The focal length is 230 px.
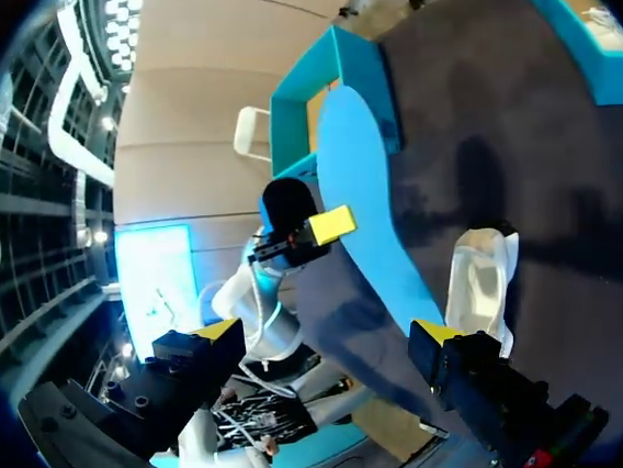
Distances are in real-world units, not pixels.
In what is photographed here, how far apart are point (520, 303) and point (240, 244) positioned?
1950mm

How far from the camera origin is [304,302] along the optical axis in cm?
90.0

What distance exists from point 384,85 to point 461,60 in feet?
0.61

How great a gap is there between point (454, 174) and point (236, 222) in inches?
72.01

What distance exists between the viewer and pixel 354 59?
0.37 meters

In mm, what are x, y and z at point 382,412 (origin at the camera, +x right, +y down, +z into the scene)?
(610, 1618, 1560)

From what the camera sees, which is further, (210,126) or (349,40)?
(210,126)

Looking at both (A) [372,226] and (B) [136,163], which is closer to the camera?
(A) [372,226]

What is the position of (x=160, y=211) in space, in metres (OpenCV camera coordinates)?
(-1.233, -0.186, 1.590)

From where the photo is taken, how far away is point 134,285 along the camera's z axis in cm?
131.3

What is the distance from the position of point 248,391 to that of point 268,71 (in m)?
3.03

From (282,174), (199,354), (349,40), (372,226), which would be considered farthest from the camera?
(282,174)

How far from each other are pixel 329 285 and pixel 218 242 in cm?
140.7

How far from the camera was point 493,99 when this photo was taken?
237 mm

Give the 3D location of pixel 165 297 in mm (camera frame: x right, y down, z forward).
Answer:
(-1100, 459, 1428)

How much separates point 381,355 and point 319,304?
31.2 centimetres

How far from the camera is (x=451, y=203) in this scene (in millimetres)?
346

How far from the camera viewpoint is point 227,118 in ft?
5.86

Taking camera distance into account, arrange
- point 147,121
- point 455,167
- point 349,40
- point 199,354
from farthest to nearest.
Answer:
point 147,121
point 349,40
point 455,167
point 199,354

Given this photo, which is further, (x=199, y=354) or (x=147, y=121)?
(x=147, y=121)

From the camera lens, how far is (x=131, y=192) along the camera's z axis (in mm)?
1441

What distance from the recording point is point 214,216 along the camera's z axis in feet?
6.01

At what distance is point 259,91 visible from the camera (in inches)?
74.66
